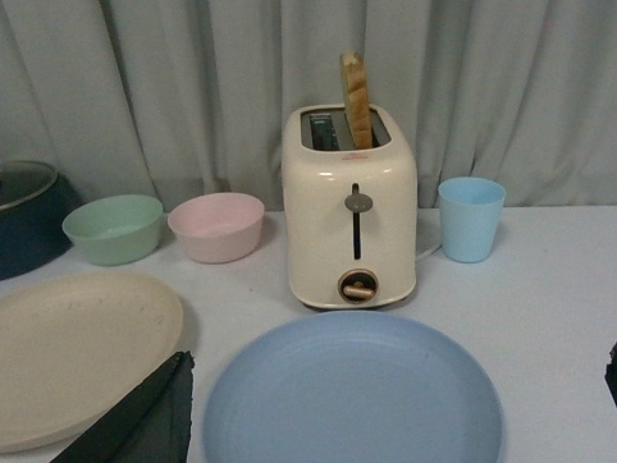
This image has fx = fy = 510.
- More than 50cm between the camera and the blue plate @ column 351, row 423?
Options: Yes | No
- No
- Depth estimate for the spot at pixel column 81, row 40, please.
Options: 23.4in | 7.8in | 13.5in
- 23.4in
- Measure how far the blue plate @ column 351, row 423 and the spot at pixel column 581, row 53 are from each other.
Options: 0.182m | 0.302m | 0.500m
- 0.500m
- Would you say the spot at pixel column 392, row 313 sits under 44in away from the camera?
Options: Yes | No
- Yes
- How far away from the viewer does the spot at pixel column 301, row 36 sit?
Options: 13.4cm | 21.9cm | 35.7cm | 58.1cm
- 58.1cm
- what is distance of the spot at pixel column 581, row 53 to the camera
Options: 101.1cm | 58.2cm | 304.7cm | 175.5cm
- 58.2cm
